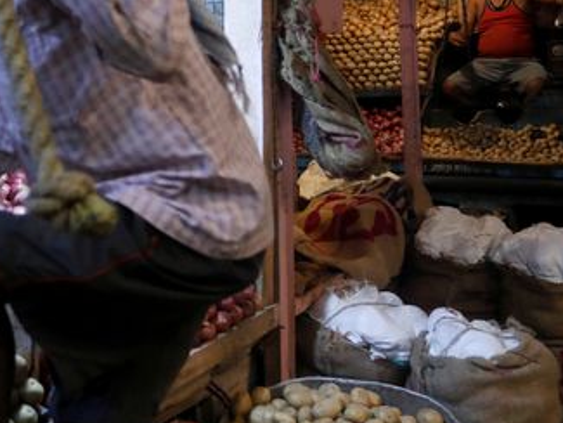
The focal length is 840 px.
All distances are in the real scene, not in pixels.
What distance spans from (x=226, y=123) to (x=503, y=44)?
20.5 ft

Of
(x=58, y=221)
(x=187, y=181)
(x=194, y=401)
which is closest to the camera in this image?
(x=58, y=221)

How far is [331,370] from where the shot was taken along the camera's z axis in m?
3.69

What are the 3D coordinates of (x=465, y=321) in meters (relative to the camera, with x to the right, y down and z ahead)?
(0.74, 0.44, 3.59)

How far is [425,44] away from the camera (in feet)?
25.4

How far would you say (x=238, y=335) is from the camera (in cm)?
327

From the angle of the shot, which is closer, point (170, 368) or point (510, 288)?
point (170, 368)

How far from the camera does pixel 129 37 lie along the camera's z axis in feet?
4.79

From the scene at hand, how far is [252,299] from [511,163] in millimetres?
3282

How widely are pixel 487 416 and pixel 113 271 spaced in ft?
6.78

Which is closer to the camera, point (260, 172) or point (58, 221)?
point (58, 221)

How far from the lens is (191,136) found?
171 cm

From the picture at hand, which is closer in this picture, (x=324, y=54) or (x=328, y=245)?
(x=324, y=54)

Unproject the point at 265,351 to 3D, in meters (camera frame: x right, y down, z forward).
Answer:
(-0.07, 0.58, 3.62)

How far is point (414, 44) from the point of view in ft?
16.5

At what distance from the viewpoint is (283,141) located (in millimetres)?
3436

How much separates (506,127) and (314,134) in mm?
4610

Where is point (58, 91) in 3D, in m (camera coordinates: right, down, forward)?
(-0.46, -0.25, 1.68)

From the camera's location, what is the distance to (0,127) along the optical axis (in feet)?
6.96

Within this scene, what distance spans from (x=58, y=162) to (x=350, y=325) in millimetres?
2498

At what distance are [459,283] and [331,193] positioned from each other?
2.99ft

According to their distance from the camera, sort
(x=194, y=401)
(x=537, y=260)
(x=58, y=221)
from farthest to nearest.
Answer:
(x=537, y=260) → (x=194, y=401) → (x=58, y=221)

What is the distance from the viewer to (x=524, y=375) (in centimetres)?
331
